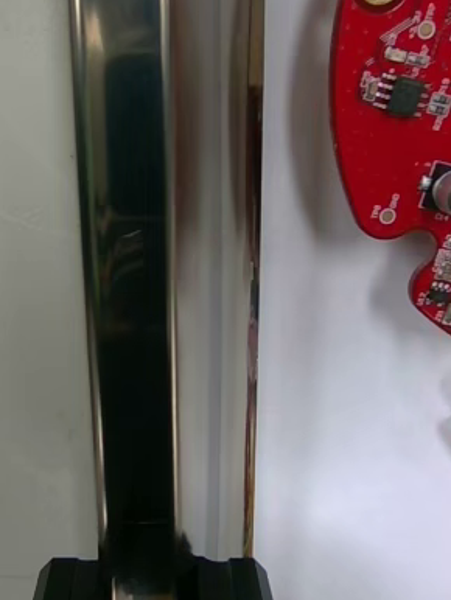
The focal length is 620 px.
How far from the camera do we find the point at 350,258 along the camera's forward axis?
10.3 centimetres

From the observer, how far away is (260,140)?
0.327 ft

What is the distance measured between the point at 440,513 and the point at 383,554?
0.014 metres

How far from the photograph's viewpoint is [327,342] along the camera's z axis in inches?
4.25

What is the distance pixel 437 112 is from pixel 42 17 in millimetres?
61

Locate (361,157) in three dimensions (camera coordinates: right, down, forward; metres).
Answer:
(0.019, -0.020, 0.089)

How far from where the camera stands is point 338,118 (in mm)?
87

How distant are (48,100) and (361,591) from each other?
0.357 feet

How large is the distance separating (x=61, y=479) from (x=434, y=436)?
0.070 m

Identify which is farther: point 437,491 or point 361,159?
point 437,491

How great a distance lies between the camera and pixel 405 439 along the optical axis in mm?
114

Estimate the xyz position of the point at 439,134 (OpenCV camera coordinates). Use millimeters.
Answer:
(30, -23, 89)

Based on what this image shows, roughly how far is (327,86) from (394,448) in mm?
64

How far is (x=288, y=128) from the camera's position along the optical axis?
96mm

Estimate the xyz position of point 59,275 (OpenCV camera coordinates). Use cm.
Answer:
(-2.9, -0.4, 10.6)

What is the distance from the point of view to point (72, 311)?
10.8 cm

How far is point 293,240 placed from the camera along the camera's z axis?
0.335 ft

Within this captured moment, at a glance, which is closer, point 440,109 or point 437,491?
point 440,109

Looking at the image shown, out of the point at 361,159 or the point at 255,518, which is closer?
the point at 361,159

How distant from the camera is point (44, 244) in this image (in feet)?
0.342
